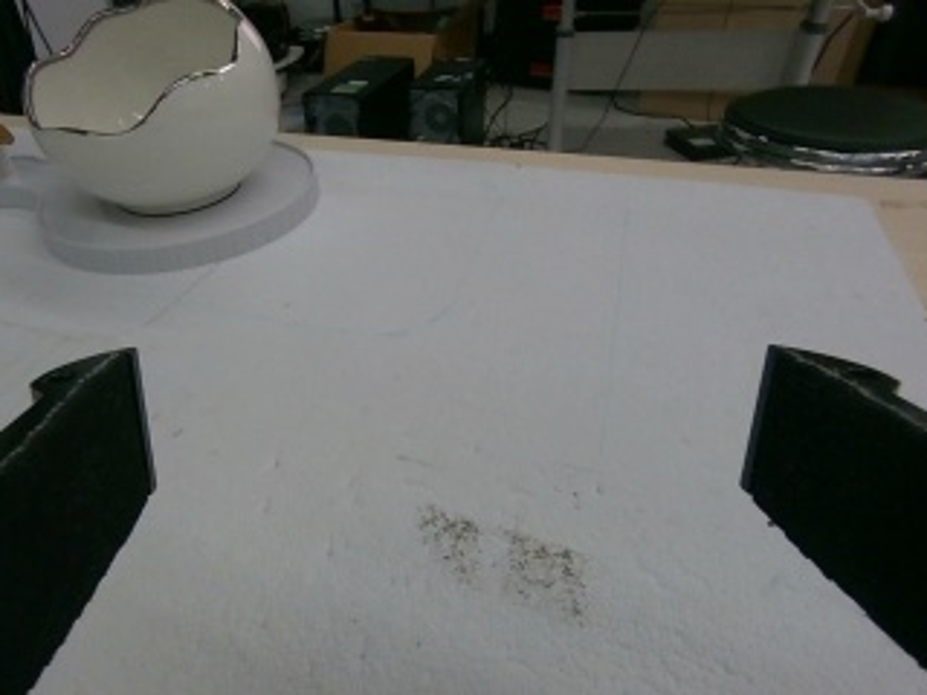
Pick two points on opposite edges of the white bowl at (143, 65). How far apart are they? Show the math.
True span ≈ 13.0 cm
Opposite edges: (27, 107), (276, 107)
Apparent span = 276 − 27 = 249 px
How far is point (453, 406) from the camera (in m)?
0.237
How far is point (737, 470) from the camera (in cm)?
20.5
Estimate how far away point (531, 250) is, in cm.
32.5
